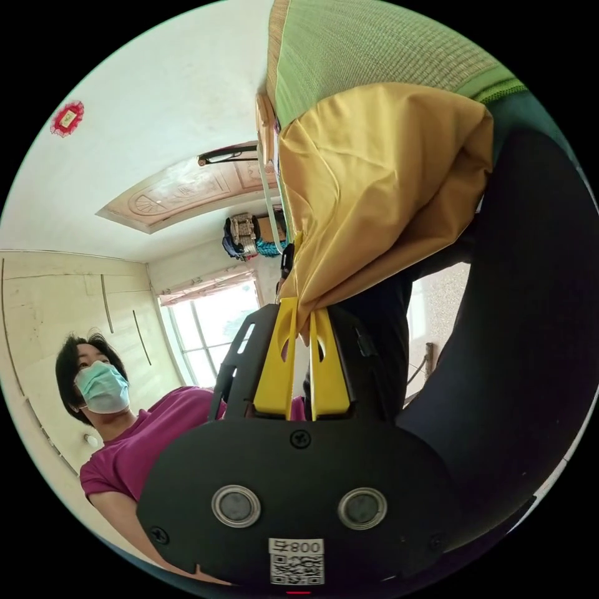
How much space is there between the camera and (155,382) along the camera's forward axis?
93.07 inches

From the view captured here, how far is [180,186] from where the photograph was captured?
1209 millimetres

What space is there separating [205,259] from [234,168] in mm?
1936

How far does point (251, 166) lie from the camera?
1.316 metres

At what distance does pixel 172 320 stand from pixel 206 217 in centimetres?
242.4

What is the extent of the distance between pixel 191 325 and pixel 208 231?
77.56 inches

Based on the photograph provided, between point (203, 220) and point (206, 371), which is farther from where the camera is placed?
point (206, 371)

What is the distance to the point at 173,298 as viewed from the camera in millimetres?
2860

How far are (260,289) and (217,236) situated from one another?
1204 millimetres

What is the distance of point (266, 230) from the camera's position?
2274 millimetres

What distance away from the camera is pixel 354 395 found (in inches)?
2.45

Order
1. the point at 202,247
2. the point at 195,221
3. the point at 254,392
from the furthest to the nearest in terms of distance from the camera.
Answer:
the point at 202,247 > the point at 195,221 > the point at 254,392

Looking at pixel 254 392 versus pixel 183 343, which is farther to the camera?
pixel 183 343

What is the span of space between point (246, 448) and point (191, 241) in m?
3.285

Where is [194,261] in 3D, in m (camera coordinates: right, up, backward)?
(-1.961, 0.807, -2.771)

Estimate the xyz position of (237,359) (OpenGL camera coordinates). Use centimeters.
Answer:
(-3.0, -2.5, -7.5)

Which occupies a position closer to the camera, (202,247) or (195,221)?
(195,221)

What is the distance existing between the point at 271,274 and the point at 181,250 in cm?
178.5

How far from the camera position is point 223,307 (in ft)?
10.290

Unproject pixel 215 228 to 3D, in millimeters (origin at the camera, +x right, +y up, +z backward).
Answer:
(-1326, 1177, -2316)

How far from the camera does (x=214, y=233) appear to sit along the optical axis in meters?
2.501

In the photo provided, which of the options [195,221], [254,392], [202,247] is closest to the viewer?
[254,392]

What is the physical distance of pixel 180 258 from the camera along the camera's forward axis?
272.5 centimetres
